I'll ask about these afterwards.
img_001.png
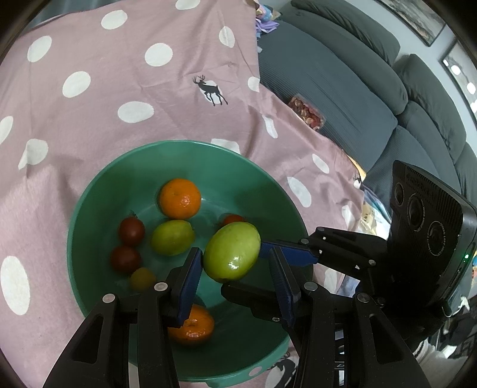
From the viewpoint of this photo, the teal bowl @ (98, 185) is 11.8cm away.
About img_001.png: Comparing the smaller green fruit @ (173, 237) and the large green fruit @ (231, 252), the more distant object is the smaller green fruit.
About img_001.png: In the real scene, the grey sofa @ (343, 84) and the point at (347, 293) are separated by 66.3cm, point to point.
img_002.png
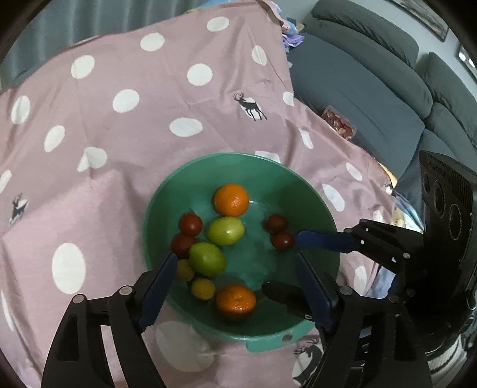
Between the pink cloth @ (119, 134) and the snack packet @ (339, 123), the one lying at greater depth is the snack packet.
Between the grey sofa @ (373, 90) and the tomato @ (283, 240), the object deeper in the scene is the grey sofa.
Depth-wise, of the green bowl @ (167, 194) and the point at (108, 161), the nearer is the green bowl @ (167, 194).
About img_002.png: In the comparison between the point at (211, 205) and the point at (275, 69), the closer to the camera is the point at (211, 205).
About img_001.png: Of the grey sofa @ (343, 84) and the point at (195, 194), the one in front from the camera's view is the point at (195, 194).
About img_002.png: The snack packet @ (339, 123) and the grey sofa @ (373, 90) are 26.4cm apart.
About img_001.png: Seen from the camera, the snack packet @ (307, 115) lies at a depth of 47.1cm.
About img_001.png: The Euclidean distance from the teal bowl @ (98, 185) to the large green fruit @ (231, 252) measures 11.8cm.
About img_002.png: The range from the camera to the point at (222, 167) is 22.9cm.
